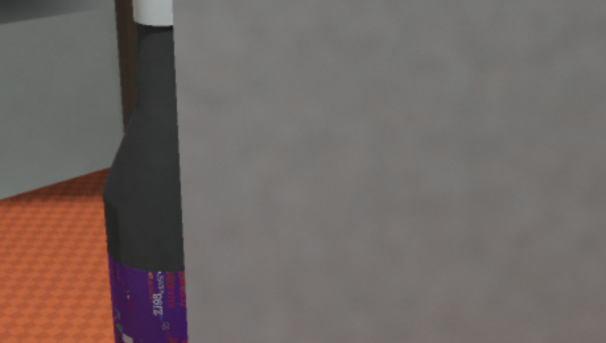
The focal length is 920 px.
Give the depth of the point at [370, 15] relative to the camera. [inches]
11.9
I want the one farther from the camera, the point at [544, 170] or the point at [99, 306].
point at [99, 306]
Give me the range from the camera to the point at [234, 251]. [inches]
14.5
